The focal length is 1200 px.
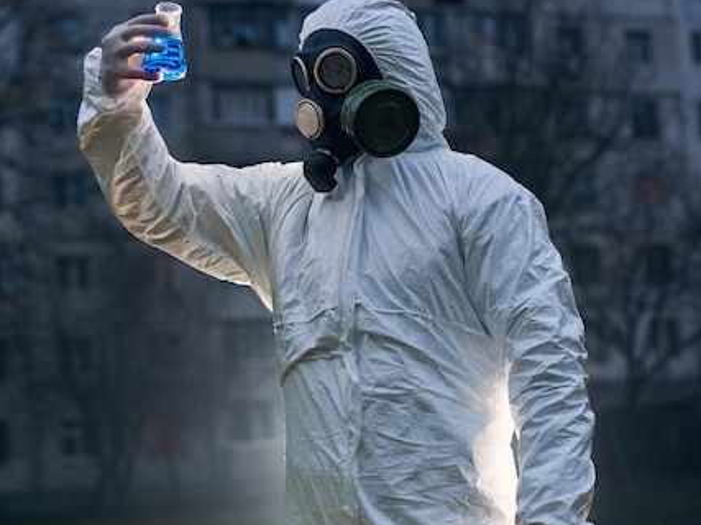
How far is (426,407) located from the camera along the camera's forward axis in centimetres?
288

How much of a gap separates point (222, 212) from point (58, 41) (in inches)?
1107

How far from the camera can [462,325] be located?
9.73ft

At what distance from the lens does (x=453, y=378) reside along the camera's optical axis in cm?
293

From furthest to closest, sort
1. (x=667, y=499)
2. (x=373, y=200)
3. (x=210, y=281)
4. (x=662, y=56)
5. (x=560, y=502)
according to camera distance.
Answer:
(x=662, y=56) > (x=210, y=281) > (x=667, y=499) > (x=373, y=200) > (x=560, y=502)

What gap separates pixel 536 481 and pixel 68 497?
1306 inches

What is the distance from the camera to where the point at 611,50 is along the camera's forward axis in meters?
35.5

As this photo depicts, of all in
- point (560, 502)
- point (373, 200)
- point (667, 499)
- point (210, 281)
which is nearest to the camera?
point (560, 502)

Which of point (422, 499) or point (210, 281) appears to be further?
point (210, 281)

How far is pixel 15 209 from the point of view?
23.1m

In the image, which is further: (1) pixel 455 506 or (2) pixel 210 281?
(2) pixel 210 281

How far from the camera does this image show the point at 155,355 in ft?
105

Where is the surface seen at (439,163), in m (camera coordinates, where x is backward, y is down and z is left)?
(-3.14, -0.26, -0.23)

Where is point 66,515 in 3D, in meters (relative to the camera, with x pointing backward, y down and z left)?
(-30.10, 6.46, 7.23)

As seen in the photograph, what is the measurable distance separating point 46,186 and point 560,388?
29312 millimetres

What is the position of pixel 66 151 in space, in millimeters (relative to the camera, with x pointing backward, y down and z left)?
(-33443, -3124, 7999)

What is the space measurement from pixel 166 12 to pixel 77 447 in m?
33.5

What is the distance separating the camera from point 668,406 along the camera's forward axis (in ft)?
112

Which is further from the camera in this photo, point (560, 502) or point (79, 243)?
point (79, 243)

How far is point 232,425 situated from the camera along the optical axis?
117ft

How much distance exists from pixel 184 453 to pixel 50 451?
395 cm

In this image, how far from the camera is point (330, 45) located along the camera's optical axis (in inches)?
125

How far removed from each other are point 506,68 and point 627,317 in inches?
315
